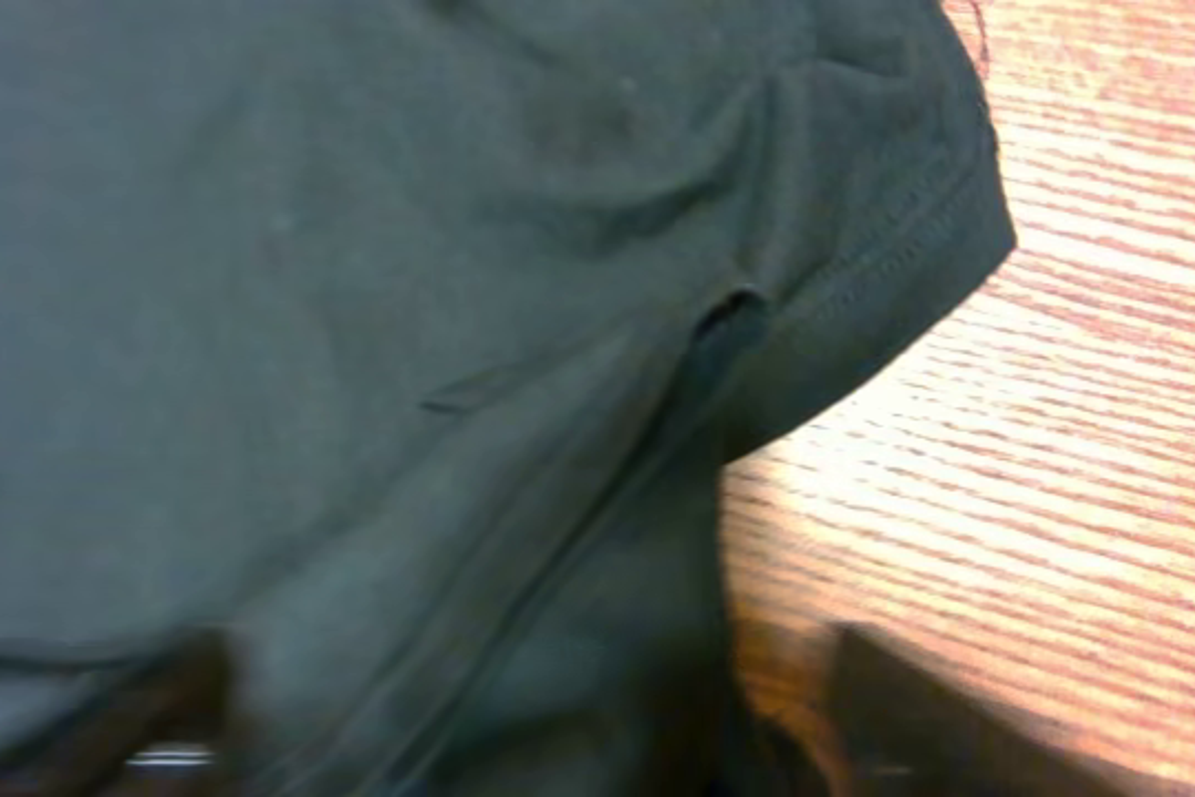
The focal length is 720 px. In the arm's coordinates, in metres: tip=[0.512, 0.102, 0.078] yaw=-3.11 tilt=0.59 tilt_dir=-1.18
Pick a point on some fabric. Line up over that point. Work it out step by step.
Fabric: pixel (339, 288)
Going straight down, the gripper lands at: (602, 579)
Gap right in the picture: about -0.073 m
Gap up in the picture: about 0.075 m
Picture right, in the arm's axes = (cos(yaw), sin(yaw)) = (cos(-3.11), sin(-3.11)) = (-1.000, -0.032)
Picture up, in the arm's axes = (-sin(yaw), cos(yaw)) = (0.032, -1.000)
Move = gap right * picture right + gap up * picture up = -0.073 * (-1.000, -0.032) + 0.075 * (0.032, -1.000) = (0.075, -0.073) m
Goal = tip + move = (0.512, 0.102) + (0.075, -0.073) = (0.587, 0.029) m
Length of the move = sqrt(0.075^2 + (-0.073)^2) = 0.105 m
Lined up before the move (within 0.02 m)? 0.105 >= 0.02, so no
